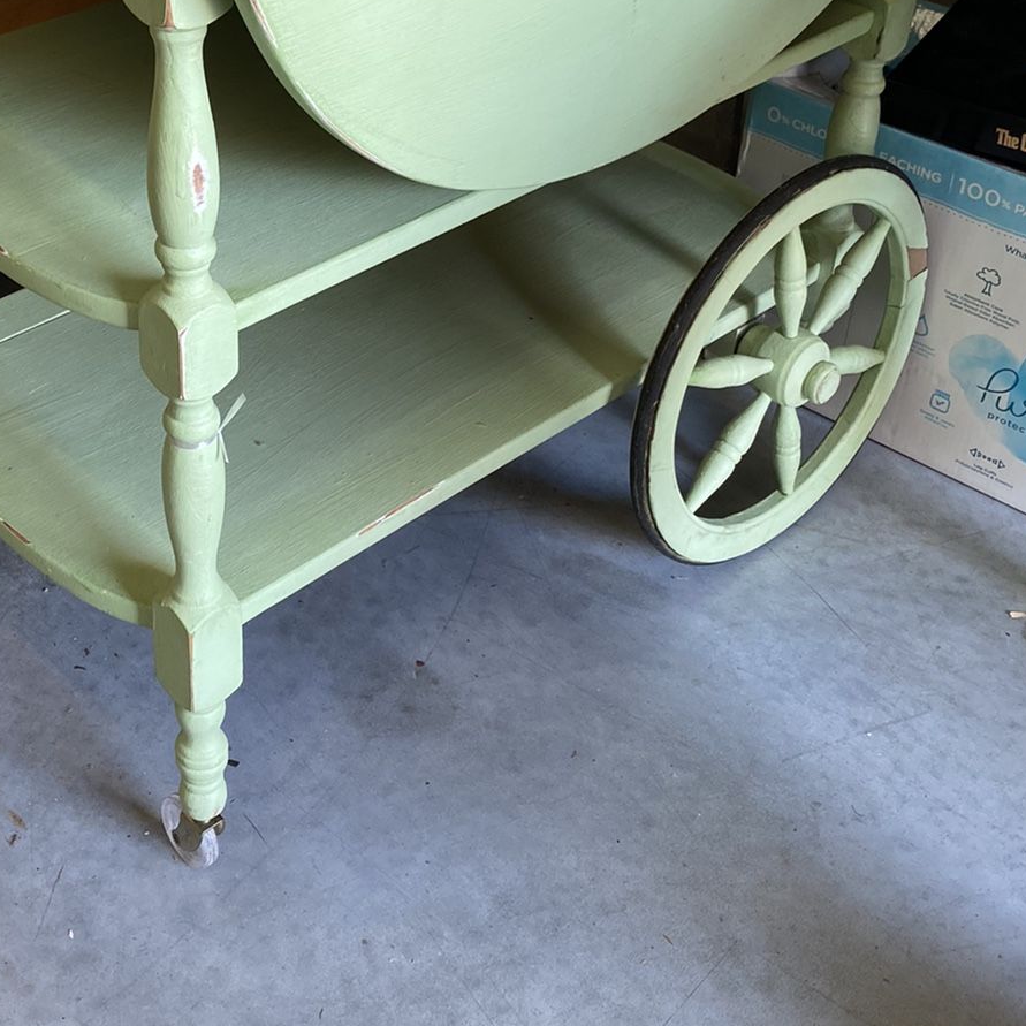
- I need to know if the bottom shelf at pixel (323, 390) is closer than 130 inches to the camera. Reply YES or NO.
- YES
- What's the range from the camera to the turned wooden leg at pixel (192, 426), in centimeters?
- Depth: 142.5 centimeters.
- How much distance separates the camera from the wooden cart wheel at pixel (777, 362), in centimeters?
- The camera is 176.2 centimeters from the wooden cart wheel at pixel (777, 362).
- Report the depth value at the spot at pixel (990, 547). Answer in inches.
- Looks like 72.6 inches.
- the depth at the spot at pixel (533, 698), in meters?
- 1.697 meters, roughly.
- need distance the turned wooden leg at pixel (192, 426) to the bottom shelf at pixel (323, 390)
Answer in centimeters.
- Best guess: 29.0 centimeters.
